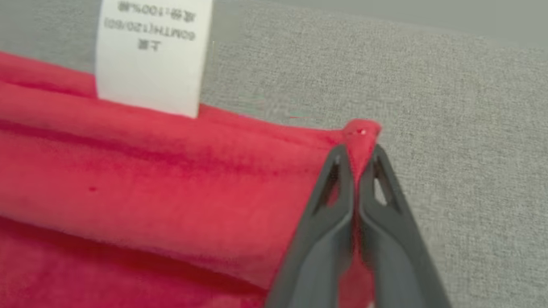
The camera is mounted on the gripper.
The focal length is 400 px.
I'd like to know how much farther the point at (x=300, y=55) is than the point at (x=17, y=259) from where the camera is.
A) 9 cm
B) 37 cm
C) 23 cm
D) 14 cm

A

I'd like to know how much farther the point at (x=512, y=64) is than the point at (x=10, y=272) from where the camera is.
A) 5 cm
B) 9 cm
C) 16 cm

B

I'd like to know how much farther the point at (x=289, y=80) is than the point at (x=19, y=246) from where the camera is.
A) 13 cm
B) 45 cm
C) 7 cm
D) 24 cm

C

